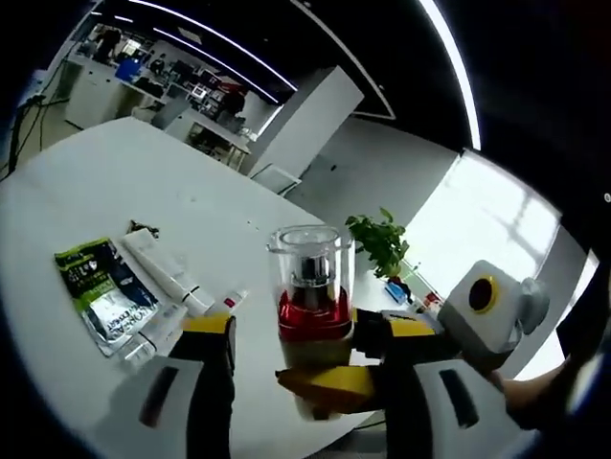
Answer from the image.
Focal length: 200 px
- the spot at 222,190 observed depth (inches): 27.8
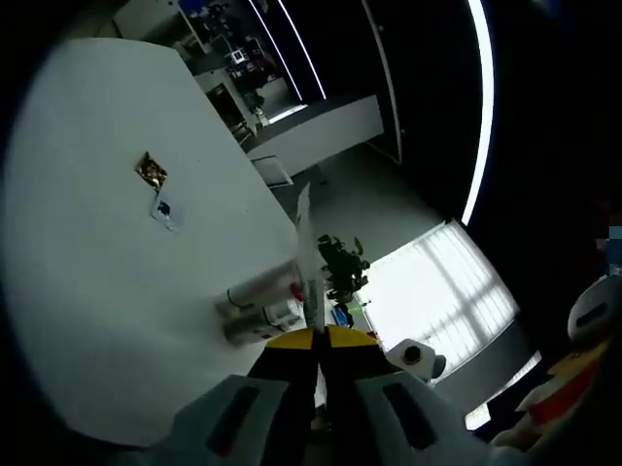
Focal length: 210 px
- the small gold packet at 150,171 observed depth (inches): 10.0
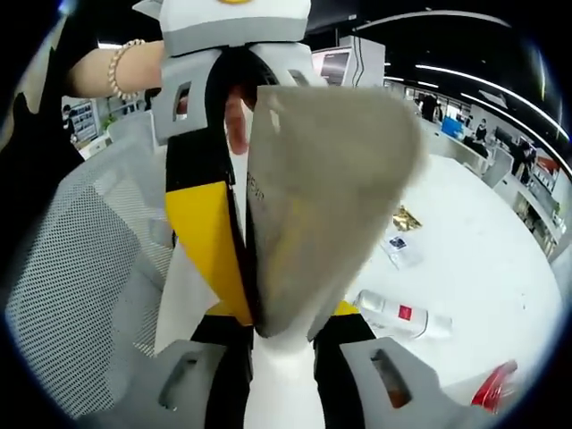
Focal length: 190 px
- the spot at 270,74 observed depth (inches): 2.8
